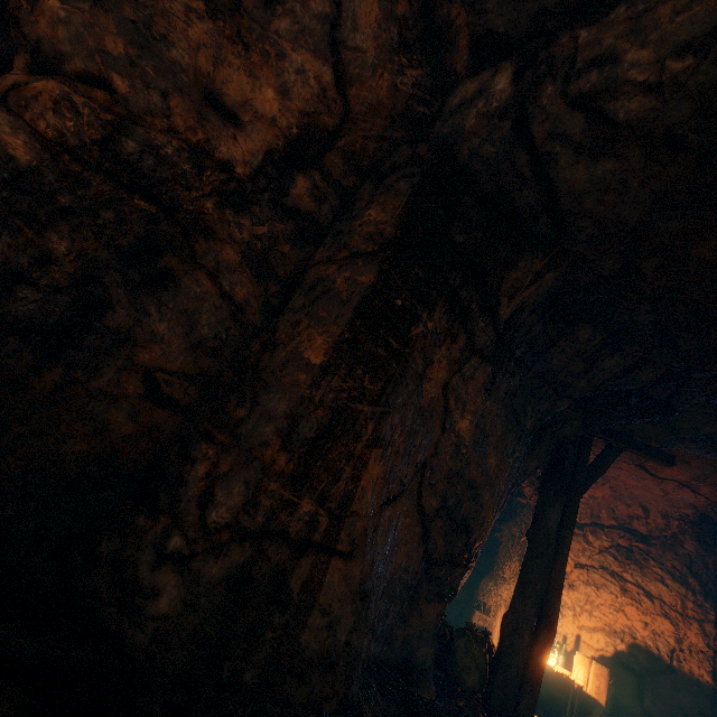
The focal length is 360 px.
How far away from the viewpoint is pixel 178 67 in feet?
9.40

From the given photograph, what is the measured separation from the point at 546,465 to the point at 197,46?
23.0ft

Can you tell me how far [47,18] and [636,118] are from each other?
4143mm

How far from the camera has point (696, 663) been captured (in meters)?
6.80

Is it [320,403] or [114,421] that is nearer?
[320,403]

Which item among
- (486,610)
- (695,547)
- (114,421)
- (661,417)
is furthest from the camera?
(486,610)

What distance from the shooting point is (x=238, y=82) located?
3070 mm

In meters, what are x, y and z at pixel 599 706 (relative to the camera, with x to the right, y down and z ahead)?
(4.53, 6.53, 6.73)

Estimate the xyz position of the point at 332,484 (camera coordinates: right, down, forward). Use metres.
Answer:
(-0.19, 0.89, 2.53)

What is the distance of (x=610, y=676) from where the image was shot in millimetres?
6988

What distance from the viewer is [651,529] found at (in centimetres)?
822

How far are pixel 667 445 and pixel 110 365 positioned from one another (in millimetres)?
7901

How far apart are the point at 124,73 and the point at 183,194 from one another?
80 centimetres

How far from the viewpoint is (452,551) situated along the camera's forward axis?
171 inches

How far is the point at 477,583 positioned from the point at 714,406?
713 cm

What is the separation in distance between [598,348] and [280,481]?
4423 millimetres

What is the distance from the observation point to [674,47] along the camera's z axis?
249 cm

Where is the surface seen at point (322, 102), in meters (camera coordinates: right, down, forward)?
(-0.33, -2.31, 3.24)

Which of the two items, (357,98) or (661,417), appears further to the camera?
(661,417)

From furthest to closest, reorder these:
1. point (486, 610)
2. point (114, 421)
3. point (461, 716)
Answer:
point (486, 610) > point (461, 716) > point (114, 421)

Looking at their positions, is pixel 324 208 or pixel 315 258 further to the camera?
pixel 324 208

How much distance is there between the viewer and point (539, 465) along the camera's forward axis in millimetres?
5555

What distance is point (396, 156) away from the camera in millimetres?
3641
